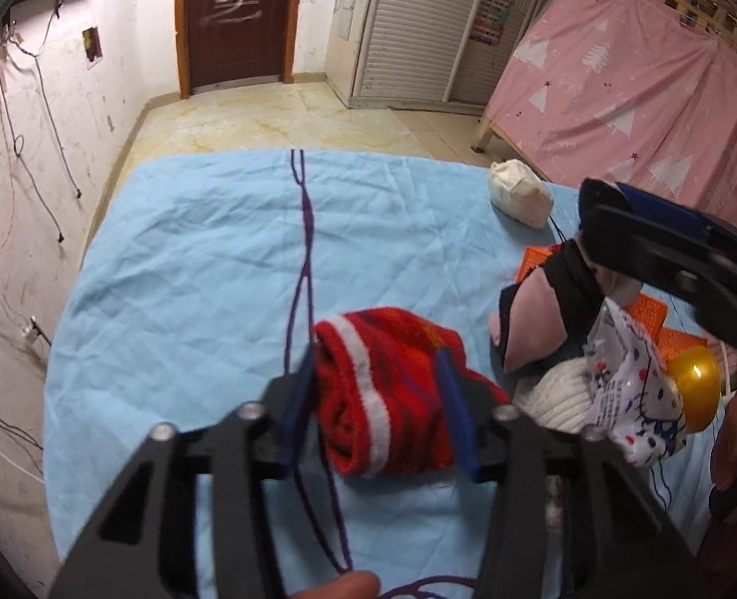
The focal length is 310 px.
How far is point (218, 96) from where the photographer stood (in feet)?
5.569

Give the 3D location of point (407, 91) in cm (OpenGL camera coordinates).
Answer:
(26.2, 145.0, -178.9)

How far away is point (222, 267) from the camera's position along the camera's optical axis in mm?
145

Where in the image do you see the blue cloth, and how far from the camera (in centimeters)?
(199, 267), 14.2 centimeters

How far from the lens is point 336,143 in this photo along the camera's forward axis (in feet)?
4.990

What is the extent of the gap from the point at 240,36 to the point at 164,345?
2.472m

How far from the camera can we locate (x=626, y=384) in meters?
0.070

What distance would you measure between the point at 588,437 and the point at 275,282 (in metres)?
0.144

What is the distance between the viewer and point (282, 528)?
8.9 cm

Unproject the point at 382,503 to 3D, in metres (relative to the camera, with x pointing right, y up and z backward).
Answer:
(0.005, -0.080, -0.101)

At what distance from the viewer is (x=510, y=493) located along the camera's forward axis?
4.9 cm

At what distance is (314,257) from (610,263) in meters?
0.135

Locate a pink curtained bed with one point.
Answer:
(648, 92)

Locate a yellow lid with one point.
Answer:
(695, 389)

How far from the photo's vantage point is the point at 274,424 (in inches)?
3.01

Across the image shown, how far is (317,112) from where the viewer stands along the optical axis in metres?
1.695

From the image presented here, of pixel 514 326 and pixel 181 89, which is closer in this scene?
pixel 514 326

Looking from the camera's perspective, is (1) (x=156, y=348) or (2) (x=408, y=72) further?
(2) (x=408, y=72)

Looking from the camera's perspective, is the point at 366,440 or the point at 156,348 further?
the point at 156,348

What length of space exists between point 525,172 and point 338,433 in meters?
0.199
